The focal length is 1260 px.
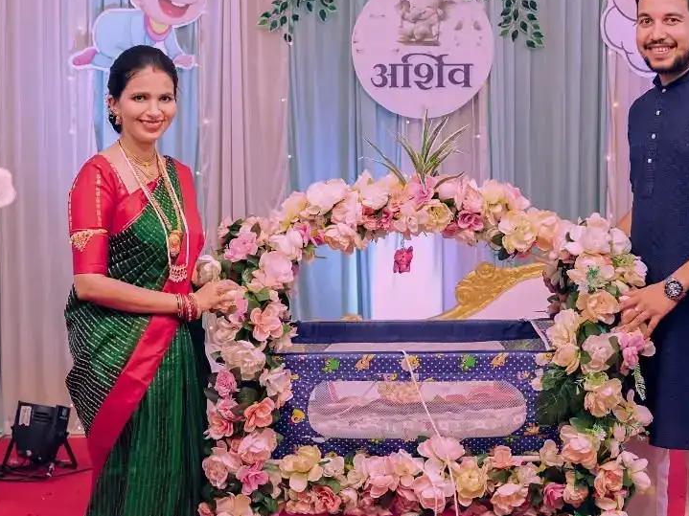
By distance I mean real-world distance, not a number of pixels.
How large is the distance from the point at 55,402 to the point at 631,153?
3.34 meters

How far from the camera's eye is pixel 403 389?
306 centimetres

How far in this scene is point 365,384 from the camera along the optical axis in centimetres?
307

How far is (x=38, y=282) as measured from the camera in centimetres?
568

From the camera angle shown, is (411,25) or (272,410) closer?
(272,410)

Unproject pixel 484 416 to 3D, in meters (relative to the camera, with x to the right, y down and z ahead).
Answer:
(0.34, 0.39, 3.06)

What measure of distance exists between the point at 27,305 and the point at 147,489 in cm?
269

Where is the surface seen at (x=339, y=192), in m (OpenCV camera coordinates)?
(-0.01, -0.16, 3.07)

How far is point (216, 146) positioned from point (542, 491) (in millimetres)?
2942

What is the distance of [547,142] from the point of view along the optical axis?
5554 millimetres

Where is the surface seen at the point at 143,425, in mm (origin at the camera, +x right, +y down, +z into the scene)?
(-488, 409, 3150)

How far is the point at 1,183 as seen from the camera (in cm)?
470

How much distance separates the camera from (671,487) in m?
4.58

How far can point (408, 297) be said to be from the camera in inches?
220

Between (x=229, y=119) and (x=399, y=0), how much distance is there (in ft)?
2.96

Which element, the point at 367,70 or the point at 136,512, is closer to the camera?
the point at 136,512

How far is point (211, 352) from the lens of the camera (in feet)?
10.3

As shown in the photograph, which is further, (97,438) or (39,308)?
(39,308)

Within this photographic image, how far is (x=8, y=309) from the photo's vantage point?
18.6ft

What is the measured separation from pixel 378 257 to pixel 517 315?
0.79 m

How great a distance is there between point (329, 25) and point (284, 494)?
116 inches
